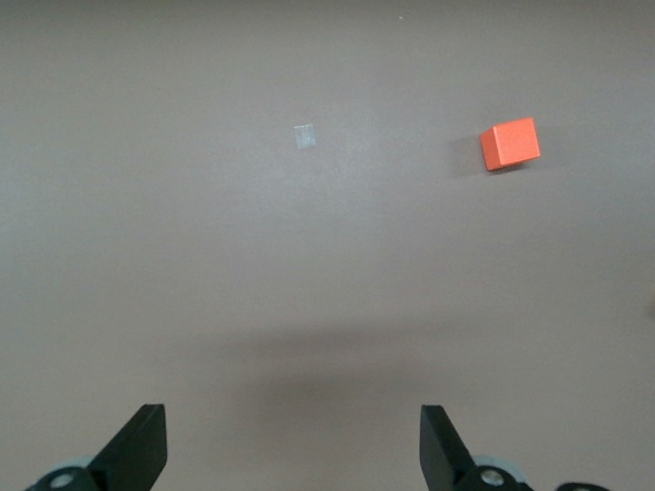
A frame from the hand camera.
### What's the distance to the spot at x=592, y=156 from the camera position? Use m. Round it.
Its depth is about 0.57 m.

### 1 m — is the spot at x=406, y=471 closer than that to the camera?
yep

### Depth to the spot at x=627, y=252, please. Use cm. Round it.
Estimated at 57 cm.

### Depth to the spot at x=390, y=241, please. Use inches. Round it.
About 23 in from the camera.

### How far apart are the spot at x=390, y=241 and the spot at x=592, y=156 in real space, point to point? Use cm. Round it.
It's about 29 cm.

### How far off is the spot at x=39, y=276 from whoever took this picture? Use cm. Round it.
The spot at x=39, y=276 sits about 57 cm away.

